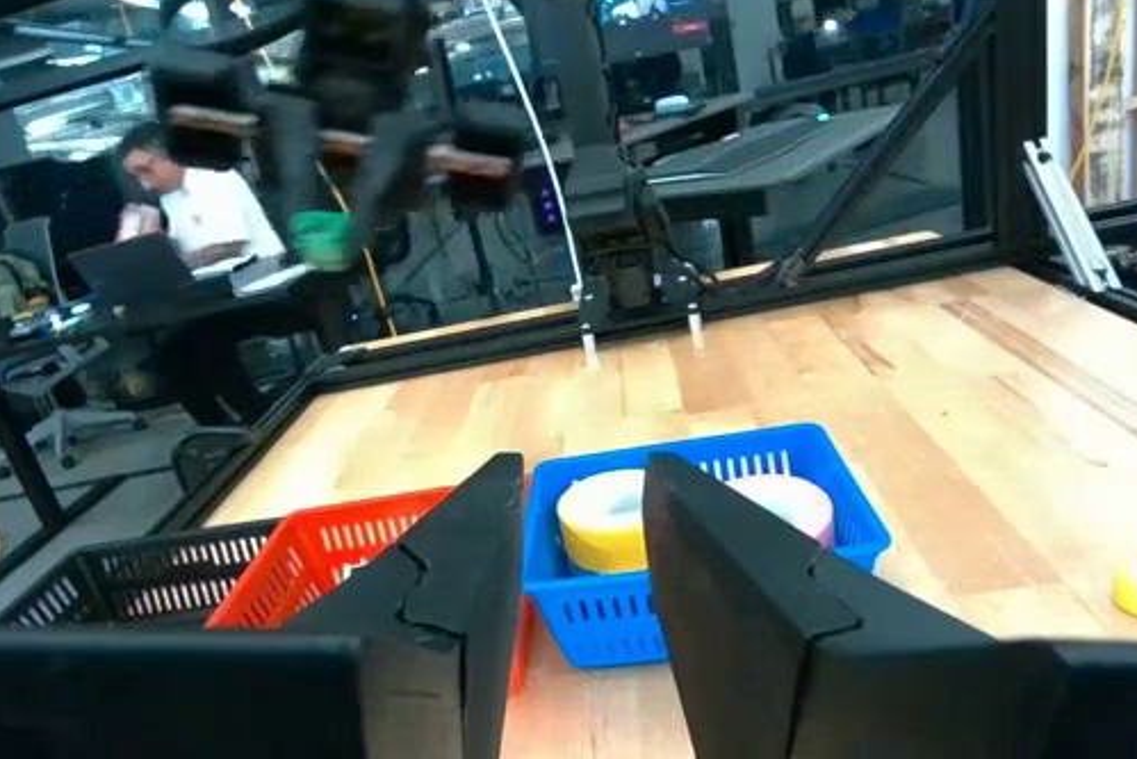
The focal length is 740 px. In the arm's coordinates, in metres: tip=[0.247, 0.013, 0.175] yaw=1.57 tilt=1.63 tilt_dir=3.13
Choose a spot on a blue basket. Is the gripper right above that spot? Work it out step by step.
Blue basket: pixel (593, 607)
Where the gripper would land: below the picture
Error right in the picture ~ -0.007 m
Error up in the picture ~ 0.169 m
Picture right, in the arm's axes = (cos(yaw), sin(yaw)) = (cos(1.57), sin(1.57)) = (0.001, 1.000)
Picture up, in the arm's axes = (-sin(yaw), cos(yaw)) = (-1.000, 0.001)
Move = error right * picture right + error up * picture up = -0.007 * (0.001, 1.000) + 0.169 * (-1.000, 0.001) = (-0.169, -0.007) m
Goal = tip + move = (0.247, 0.013) + (-0.169, -0.007) = (0.078, 0.006) m
Distance to move = sqrt((-0.169)**2 + (-0.007)**2) = 0.169 m
Lined up (within 0.02 m)? 0.169 >= 0.02, so no
